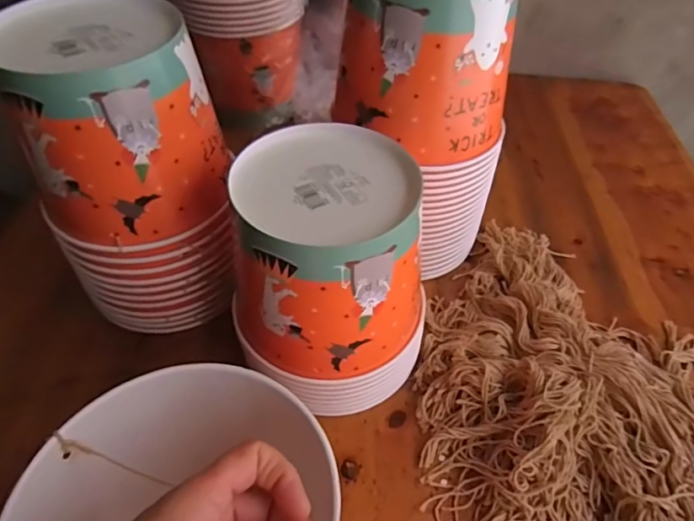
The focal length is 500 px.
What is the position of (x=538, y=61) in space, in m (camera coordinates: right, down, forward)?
(0.319, -0.328, 0.815)

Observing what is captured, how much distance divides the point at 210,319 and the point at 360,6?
305mm

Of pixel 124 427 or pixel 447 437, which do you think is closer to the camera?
pixel 124 427

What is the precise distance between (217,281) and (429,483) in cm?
25.6

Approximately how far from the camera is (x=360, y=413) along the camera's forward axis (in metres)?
0.425

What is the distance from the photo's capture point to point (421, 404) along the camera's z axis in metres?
0.421

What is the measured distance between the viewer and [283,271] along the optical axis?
1.045 feet

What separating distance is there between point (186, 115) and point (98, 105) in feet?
0.197

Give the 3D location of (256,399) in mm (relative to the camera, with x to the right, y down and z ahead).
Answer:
(-62, 96, 347)

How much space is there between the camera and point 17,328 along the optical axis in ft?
1.641

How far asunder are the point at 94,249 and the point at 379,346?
0.765 ft

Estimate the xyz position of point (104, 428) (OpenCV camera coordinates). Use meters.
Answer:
(-0.139, 0.098, 0.295)

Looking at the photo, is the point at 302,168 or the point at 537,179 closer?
the point at 302,168

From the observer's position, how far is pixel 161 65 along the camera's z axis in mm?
347

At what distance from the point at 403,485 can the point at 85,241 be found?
31.0 cm

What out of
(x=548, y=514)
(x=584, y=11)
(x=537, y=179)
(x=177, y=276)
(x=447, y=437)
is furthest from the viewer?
(x=584, y=11)

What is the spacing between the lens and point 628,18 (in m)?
0.771

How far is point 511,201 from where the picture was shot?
0.608 metres

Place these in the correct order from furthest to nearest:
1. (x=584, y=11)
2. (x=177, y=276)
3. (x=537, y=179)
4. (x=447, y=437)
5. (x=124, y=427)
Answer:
1. (x=584, y=11)
2. (x=537, y=179)
3. (x=177, y=276)
4. (x=447, y=437)
5. (x=124, y=427)

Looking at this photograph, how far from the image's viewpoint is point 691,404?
37.9cm

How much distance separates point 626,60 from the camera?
2.668 feet

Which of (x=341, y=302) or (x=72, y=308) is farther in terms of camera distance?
(x=72, y=308)

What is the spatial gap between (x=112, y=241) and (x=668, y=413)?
0.454 metres
